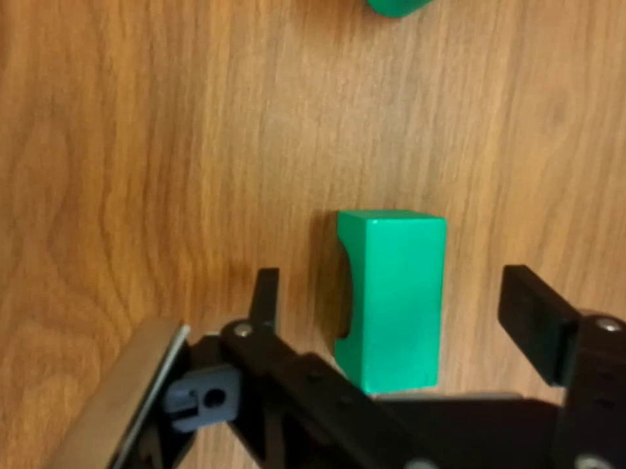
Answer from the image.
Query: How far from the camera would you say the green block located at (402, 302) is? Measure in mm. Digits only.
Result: 169
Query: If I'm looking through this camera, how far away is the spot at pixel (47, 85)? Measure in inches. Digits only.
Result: 6.4
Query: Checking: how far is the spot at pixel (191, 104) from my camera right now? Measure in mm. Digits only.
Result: 173
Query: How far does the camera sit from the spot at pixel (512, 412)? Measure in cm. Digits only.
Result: 9.2
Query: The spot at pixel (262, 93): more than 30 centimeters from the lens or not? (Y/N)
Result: N
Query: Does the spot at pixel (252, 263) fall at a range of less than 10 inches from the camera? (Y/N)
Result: Y
